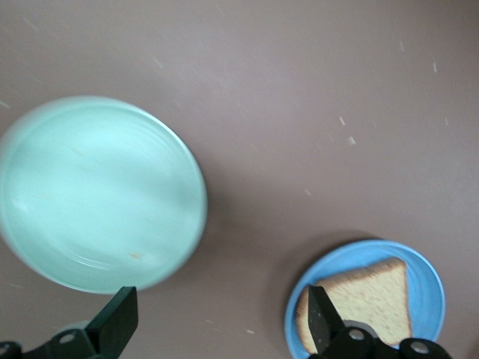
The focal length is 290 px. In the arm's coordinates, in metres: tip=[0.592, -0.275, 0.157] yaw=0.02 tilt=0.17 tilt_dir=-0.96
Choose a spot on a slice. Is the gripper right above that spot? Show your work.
Slice: pixel (370, 295)
Going straight down, the gripper lands at: (218, 205)
Gap right in the image ≈ 0.176 m
Gap up in the image ≈ -0.114 m
Image right, in the arm's axes = (cos(yaw), sin(yaw)) = (cos(0.02), sin(0.02)) = (1.000, 0.020)
Image up, in the arm's axes = (-sin(yaw), cos(yaw)) = (-0.020, 1.000)
Move = gap right × image right + gap up × image up = 0.176 × (1.000, 0.020) + (-0.114) × (-0.020, 1.000) = (0.178, -0.110) m
Goal = tip + move = (0.592, -0.275) + (0.178, -0.110) = (0.770, -0.385) m
Distance to move = √(0.178² + (-0.110)²) = 0.209 m
Lined up (within 0.02 m)? 0.209 ≥ 0.02, so no
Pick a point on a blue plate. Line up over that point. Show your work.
Blue plate: pixel (424, 286)
Going straight down, the gripper lands at: (218, 205)
Gap right in the image ≈ 0.252 m
Gap up in the image ≈ -0.113 m
Image right, in the arm's axes = (cos(yaw), sin(yaw)) = (cos(0.02), sin(0.02)) = (1.000, 0.020)
Image up, in the arm's axes = (-sin(yaw), cos(yaw)) = (-0.020, 1.000)
Move = gap right × image right + gap up × image up = 0.252 × (1.000, 0.020) + (-0.113) × (-0.020, 1.000) = (0.254, -0.108) m
Goal = tip + move = (0.592, -0.275) + (0.254, -0.108) = (0.846, -0.383) m
Distance to move = √(0.254² + (-0.108)²) = 0.276 m
Lined up before the move (within 0.02 m)? 0.276 ≥ 0.02, so no
